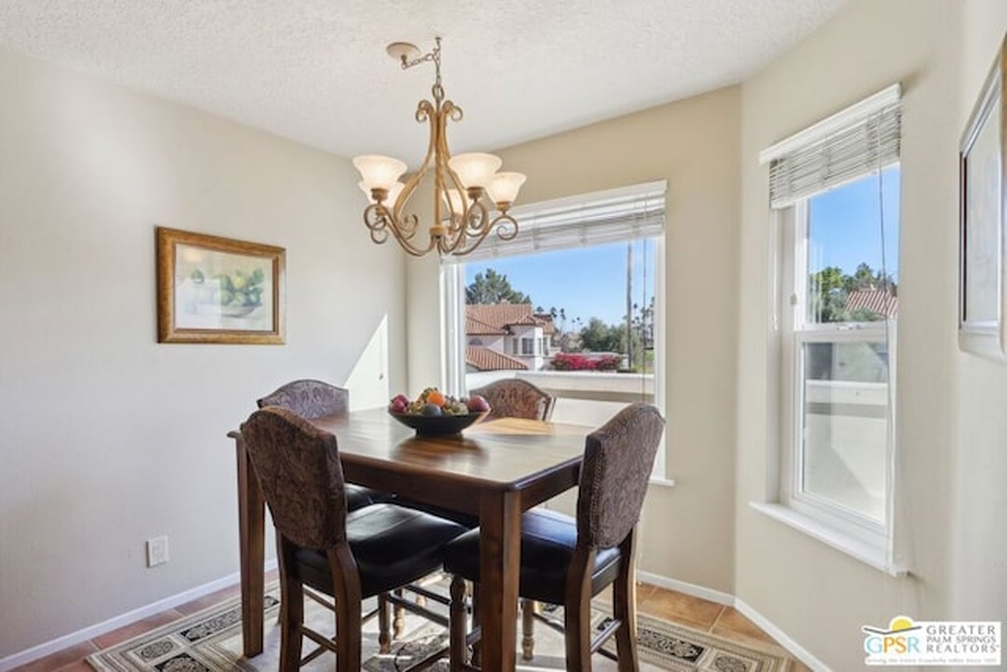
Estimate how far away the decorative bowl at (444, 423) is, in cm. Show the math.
Edge pixels: (390, 414), (486, 413)
Actual size ≈ 36.4 cm
Size in the image = sqrt((486 - 390)^2 + (414 - 413)^2) = 96 px
Focal length ≈ 530 px
Distance = focal length * actual size / size in the image = 530 * 36.4 / 96 = 201.0 cm
